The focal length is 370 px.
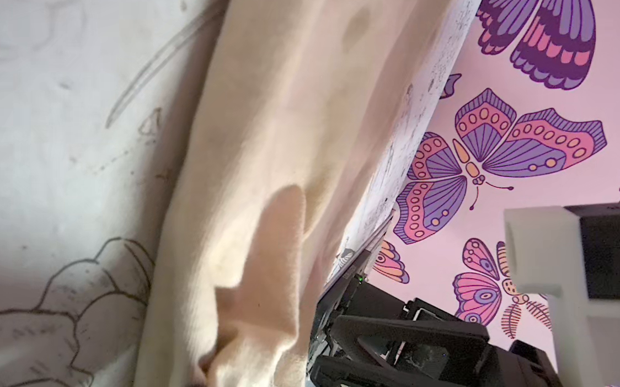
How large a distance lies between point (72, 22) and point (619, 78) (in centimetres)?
72.8

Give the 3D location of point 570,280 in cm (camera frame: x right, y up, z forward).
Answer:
(10.2, -3.4, 18.7)

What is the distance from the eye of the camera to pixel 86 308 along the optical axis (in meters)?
0.076

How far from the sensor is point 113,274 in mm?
80

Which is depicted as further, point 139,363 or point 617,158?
point 617,158

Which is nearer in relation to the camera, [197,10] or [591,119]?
[197,10]

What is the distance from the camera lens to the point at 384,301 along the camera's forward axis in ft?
1.510

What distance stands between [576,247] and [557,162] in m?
0.529

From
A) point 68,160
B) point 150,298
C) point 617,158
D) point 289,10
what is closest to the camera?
point 68,160

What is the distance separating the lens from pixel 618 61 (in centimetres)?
62.4

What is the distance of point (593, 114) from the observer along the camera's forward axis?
642mm

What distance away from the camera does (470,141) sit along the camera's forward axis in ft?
2.285

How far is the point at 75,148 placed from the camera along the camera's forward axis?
5.7 centimetres

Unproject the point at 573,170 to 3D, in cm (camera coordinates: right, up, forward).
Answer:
(36.1, 2.9, 65.9)

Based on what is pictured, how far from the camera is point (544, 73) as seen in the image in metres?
0.652

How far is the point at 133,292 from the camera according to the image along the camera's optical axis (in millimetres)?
91

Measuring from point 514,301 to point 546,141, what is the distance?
243 mm

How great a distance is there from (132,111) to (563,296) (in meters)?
0.188

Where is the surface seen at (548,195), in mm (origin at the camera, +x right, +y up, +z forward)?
(339, -5, 674)

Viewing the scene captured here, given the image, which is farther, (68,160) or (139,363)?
(139,363)

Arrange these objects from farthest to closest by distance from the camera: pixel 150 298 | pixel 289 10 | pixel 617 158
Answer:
pixel 617 158 → pixel 150 298 → pixel 289 10

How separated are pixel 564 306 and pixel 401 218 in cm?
57.2

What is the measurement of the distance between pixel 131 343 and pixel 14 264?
54 mm
